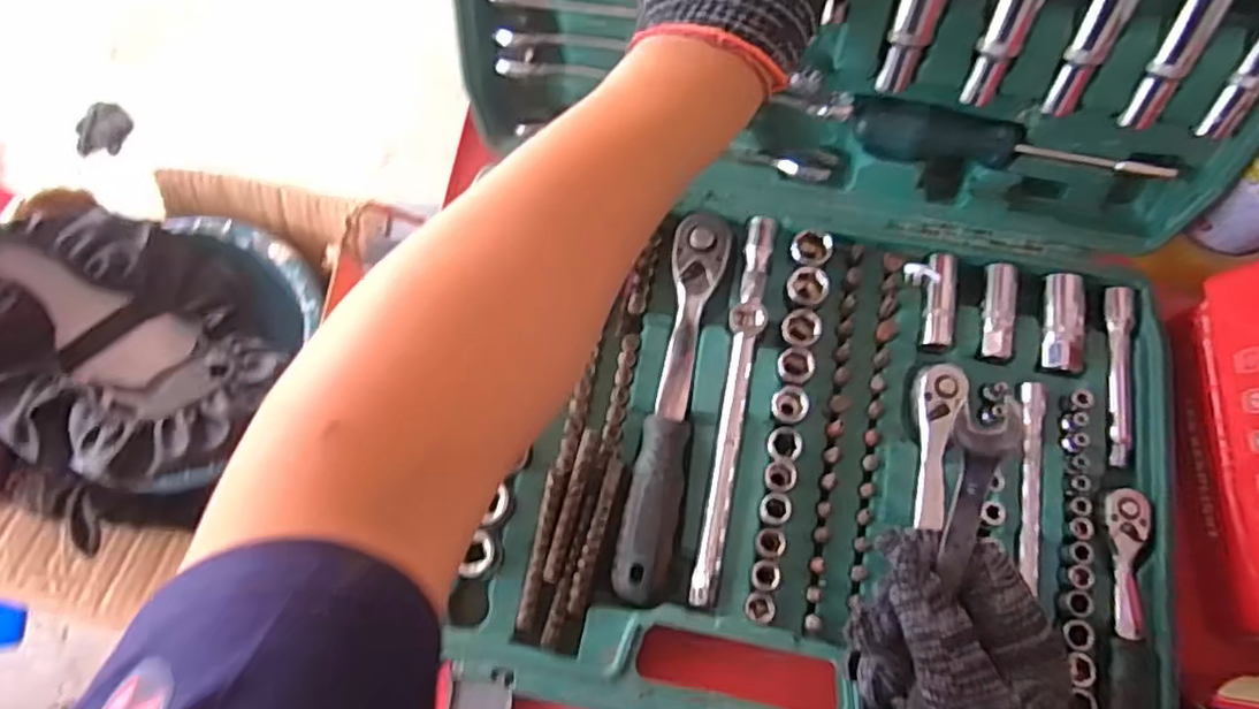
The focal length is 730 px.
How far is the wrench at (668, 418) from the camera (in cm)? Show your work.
Edge pixels: (708, 213), (634, 606)
Physical size parallel to the image plane ≈ 25.0 cm
Size in pixels = √((708 − 634)² + (606 − 213)²) = 400 px
Depth = focal length × physical size ÷ size in pixels = 730 × 25.0 ÷ 400 = 45.6 cm
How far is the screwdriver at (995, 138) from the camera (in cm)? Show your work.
Edge pixels: (853, 122), (1177, 177)
Physical size parallel to the image plane ≈ 20.1 cm
Size in pixels = √((1177 − 853)² + (177 − 122)²) = 329 px
Depth = focal length × physical size ÷ size in pixels = 730 × 20.1 ÷ 329 = 44.6 cm
